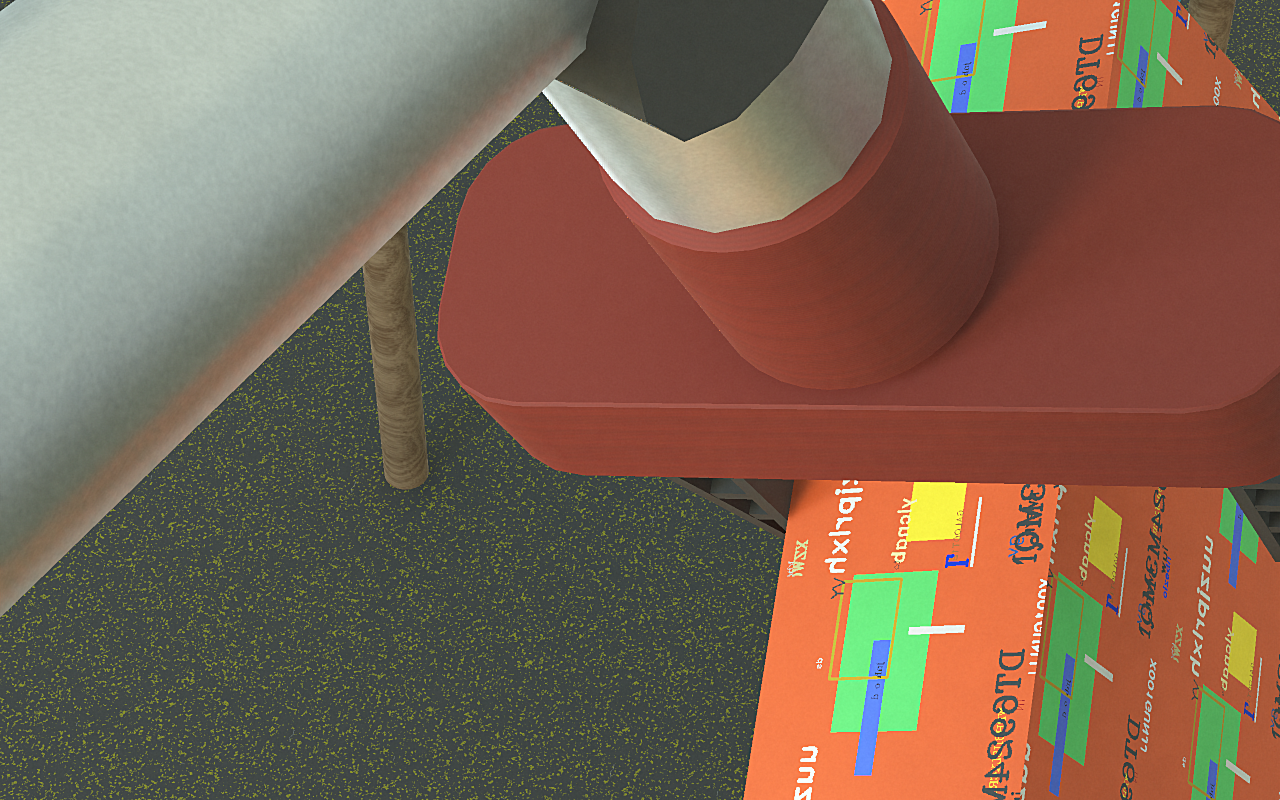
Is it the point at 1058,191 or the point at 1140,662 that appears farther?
the point at 1140,662

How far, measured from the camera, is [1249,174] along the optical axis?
484mm

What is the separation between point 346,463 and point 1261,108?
4.497 feet

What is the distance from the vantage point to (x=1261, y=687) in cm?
63.9

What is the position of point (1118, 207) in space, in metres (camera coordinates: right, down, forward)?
(0.075, -0.030, 0.490)

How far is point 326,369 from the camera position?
204.3 cm

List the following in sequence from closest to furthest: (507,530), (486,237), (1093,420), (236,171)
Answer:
(236,171) → (1093,420) → (486,237) → (507,530)

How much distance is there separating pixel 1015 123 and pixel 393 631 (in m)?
1.43

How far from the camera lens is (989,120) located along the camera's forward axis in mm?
505

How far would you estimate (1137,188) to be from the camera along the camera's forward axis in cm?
49.0

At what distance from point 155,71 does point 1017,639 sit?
291mm

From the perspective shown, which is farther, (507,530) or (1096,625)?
(507,530)

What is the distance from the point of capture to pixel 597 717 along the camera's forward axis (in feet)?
6.11

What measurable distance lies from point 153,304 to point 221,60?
3.0 cm

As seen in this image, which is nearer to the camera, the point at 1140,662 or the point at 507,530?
the point at 1140,662

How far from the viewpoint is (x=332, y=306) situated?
208.0 centimetres

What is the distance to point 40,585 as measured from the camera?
1.93 metres

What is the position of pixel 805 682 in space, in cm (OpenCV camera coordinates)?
(3.1, 5.3, 58.7)

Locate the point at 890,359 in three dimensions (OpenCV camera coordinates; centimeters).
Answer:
(3.9, -0.6, 48.4)

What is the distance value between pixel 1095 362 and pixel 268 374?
1.59 metres

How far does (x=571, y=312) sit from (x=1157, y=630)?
0.15m

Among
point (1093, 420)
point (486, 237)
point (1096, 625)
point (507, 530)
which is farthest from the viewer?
point (507, 530)

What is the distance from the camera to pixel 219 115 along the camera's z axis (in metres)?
0.31
